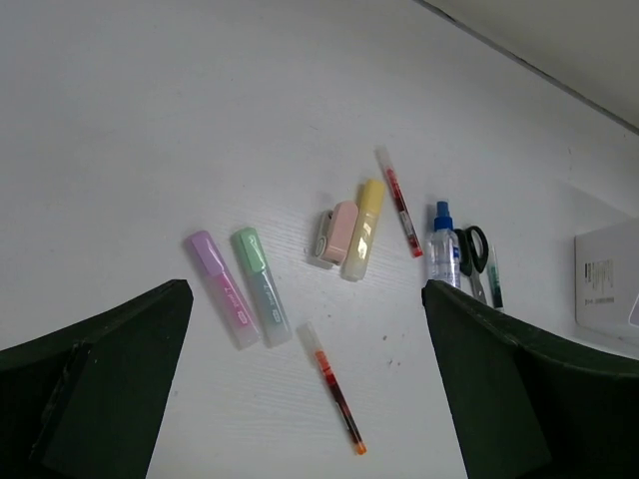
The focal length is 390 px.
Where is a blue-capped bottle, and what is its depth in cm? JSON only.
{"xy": [442, 248], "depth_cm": 46.2}
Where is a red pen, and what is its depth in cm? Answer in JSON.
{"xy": [382, 155], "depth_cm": 48.4}
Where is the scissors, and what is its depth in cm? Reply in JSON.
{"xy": [471, 263], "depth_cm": 49.4}
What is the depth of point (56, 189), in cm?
33.6
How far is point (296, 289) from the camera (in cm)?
40.3
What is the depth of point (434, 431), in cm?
43.1
